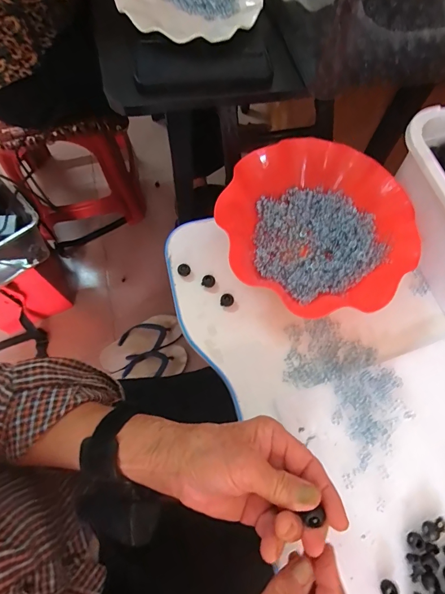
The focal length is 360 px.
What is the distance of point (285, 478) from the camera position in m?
0.273

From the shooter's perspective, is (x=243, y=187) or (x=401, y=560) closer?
(x=401, y=560)

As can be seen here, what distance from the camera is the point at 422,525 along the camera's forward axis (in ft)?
1.148

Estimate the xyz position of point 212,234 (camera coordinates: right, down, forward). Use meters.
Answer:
(-0.012, -0.081, 0.459)

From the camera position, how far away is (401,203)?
41.4 centimetres

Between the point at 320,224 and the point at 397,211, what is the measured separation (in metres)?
0.091

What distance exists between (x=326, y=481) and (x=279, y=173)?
0.359 meters

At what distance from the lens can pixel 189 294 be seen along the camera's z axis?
0.433 metres

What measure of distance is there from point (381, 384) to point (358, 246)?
6.39 inches

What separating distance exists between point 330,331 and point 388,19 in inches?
13.97

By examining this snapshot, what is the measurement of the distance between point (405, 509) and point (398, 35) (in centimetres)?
49.9

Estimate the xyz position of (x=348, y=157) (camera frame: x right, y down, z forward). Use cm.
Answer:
(16.1, -17.9, 44.5)

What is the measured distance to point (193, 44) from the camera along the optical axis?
41.2cm

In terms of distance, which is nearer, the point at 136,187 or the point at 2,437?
the point at 2,437

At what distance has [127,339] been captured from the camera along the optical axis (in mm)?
1049

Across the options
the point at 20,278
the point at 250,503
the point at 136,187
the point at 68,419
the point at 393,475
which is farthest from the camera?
the point at 136,187

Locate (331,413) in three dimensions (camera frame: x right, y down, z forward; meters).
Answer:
(0.114, 0.120, 0.380)

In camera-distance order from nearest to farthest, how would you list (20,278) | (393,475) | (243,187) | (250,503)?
(250,503) < (393,475) < (243,187) < (20,278)

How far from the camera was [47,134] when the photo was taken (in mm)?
789

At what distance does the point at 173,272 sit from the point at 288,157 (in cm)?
21.0

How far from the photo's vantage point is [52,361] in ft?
1.186

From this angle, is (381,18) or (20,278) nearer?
(381,18)

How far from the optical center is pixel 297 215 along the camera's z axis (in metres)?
0.464
